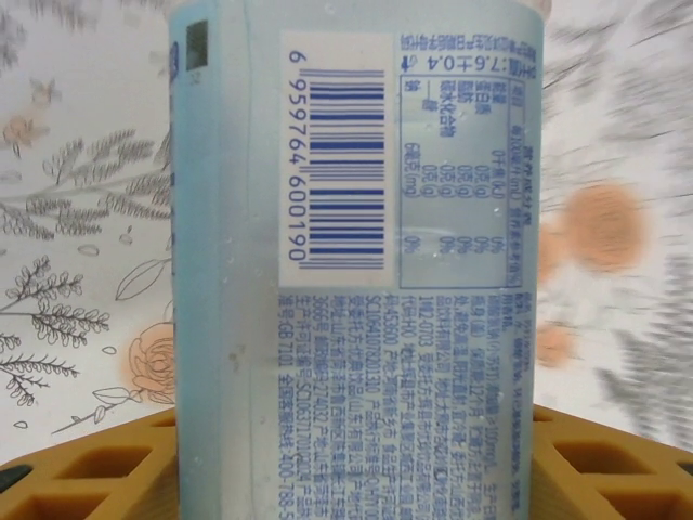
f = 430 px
the point at (33,233) distance to camera: 15.2 cm.
Distance (the point at (617,264), the point at (33,233)): 23.4 cm.
distance camera to the point at (617,264): 18.5 cm.
the point at (96,169) ↔ the point at (400,400) distance: 15.0 cm.
depth at the point at (400,400): 5.6 cm.
